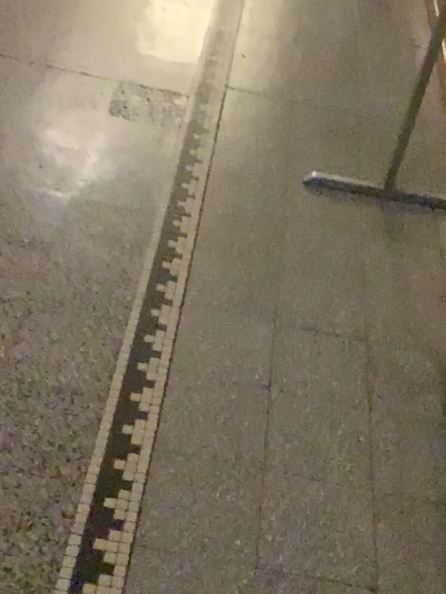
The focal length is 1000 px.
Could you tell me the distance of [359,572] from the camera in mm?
1678

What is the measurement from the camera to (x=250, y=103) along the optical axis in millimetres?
2807

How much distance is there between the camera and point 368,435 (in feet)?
6.27

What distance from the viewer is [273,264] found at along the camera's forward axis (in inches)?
89.0

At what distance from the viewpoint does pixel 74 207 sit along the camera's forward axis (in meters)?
2.28

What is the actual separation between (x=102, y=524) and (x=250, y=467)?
0.29 metres

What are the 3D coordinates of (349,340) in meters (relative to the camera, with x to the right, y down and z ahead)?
(0.27, 0.09, 2.11)

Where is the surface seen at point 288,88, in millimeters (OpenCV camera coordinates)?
(192, -614, 2918)

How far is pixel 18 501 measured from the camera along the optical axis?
167cm

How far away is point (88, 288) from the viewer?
2086mm

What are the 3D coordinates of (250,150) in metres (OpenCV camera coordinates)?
(0.07, -0.38, 2.61)

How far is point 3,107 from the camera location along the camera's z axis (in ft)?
8.36

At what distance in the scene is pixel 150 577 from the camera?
1.61 metres
